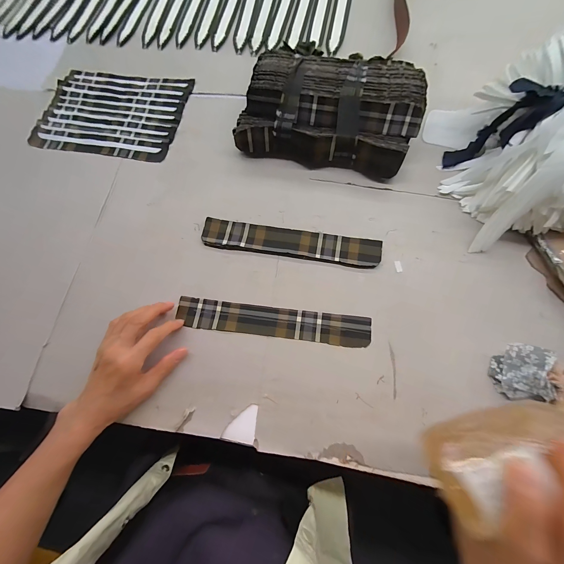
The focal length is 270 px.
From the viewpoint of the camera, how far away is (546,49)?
0.358 m

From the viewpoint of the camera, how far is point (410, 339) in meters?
0.343

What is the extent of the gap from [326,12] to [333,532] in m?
0.956

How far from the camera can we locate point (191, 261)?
39.5 centimetres

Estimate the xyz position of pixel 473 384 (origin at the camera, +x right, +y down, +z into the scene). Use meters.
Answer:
(0.231, 0.124, 0.324)

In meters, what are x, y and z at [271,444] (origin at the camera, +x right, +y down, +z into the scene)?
(-0.012, 0.189, 0.313)

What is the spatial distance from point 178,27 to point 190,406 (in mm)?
751

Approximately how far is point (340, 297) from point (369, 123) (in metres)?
0.269

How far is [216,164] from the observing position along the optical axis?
0.462 m

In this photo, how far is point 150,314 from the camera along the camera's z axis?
0.334 meters

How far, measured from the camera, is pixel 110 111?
511mm

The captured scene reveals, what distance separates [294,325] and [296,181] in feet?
0.785

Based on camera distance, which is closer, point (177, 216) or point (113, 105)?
point (177, 216)

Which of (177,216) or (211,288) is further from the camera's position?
(177,216)

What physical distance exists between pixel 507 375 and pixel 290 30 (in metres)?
0.722

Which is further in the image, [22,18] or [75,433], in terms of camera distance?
[22,18]

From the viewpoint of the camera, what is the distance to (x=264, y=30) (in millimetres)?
562

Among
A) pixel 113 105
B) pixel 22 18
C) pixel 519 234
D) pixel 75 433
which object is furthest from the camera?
pixel 22 18

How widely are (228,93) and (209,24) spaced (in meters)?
0.216

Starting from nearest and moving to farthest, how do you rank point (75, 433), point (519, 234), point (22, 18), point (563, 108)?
point (75, 433) → point (563, 108) → point (519, 234) → point (22, 18)

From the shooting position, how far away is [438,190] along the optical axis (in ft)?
1.374

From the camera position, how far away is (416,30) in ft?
1.743

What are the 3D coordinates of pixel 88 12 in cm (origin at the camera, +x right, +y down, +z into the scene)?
(-44.5, -62.1, 61.7)
